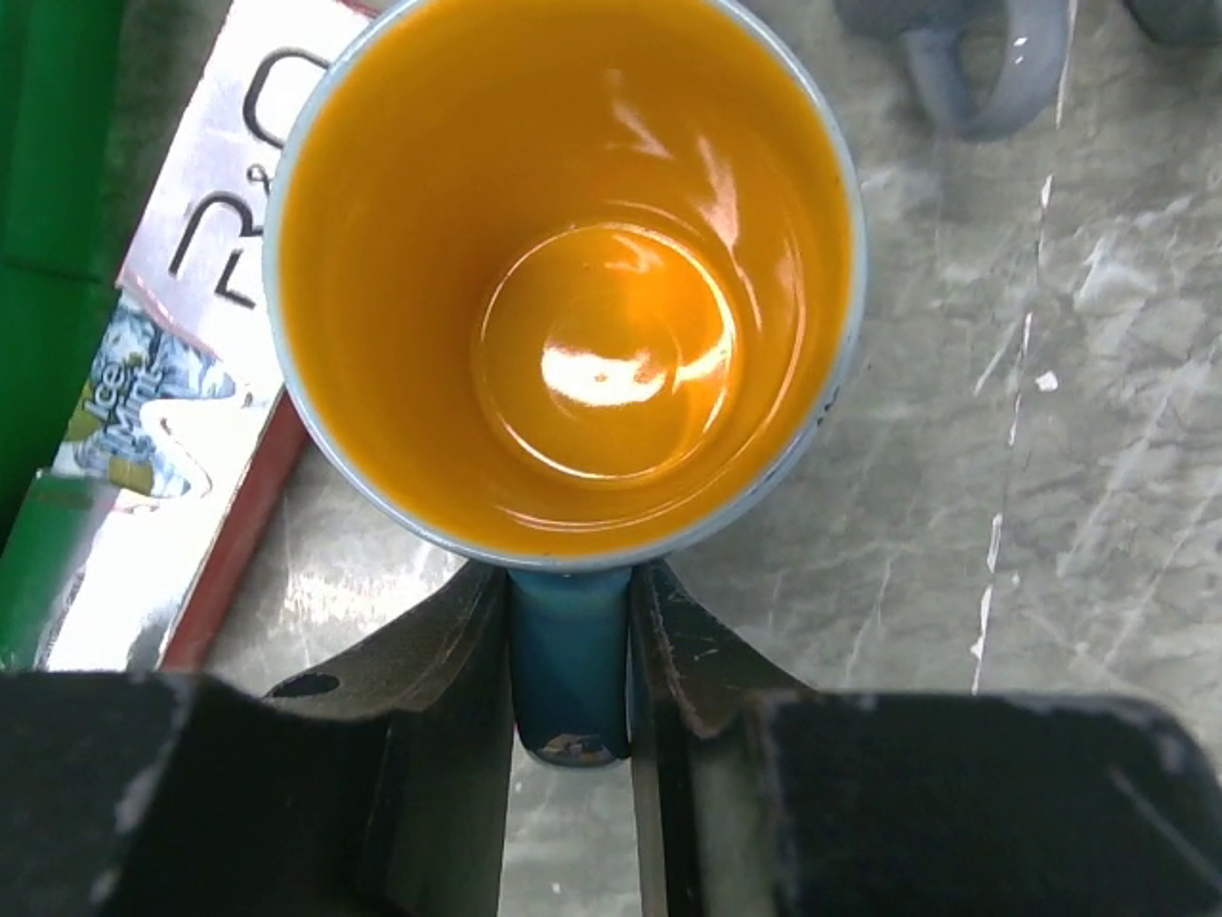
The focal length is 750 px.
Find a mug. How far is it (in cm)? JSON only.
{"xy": [566, 230], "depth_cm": 14.0}
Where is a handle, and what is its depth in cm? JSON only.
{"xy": [566, 619], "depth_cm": 12.1}
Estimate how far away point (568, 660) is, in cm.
12.4
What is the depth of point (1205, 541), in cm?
23.2
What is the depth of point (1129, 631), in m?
0.234
